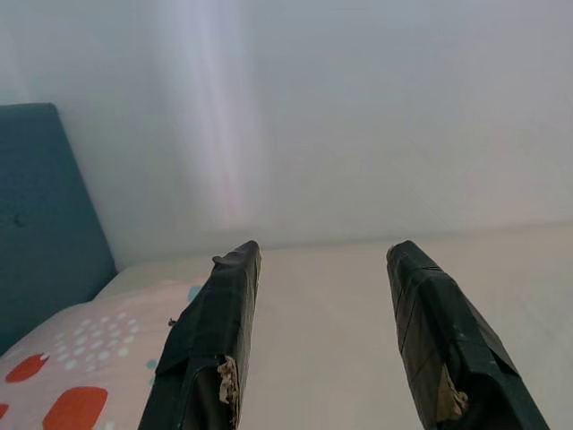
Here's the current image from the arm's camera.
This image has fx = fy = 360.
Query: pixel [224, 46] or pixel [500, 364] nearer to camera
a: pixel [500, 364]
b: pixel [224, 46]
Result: a: pixel [500, 364]
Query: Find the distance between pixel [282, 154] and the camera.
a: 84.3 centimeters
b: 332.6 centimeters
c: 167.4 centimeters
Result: a: 84.3 centimeters
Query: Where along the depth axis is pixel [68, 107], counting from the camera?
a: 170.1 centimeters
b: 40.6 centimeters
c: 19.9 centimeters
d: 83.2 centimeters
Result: d: 83.2 centimeters
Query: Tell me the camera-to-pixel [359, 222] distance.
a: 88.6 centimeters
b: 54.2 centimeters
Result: a: 88.6 centimeters
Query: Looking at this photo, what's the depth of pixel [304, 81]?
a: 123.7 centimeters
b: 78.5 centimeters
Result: b: 78.5 centimeters
